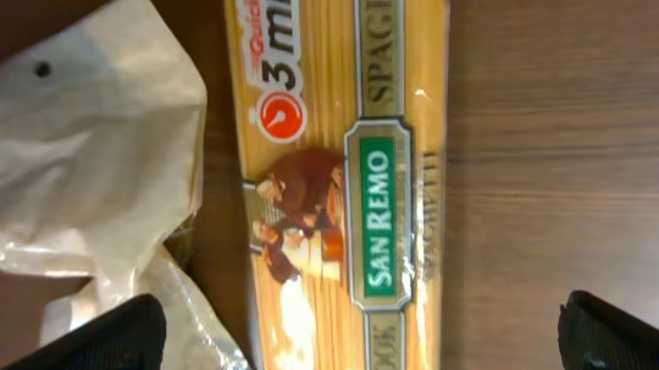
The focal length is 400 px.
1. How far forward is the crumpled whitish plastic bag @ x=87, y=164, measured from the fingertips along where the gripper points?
About 0.082 metres.
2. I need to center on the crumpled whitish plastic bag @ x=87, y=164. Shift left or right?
Left.
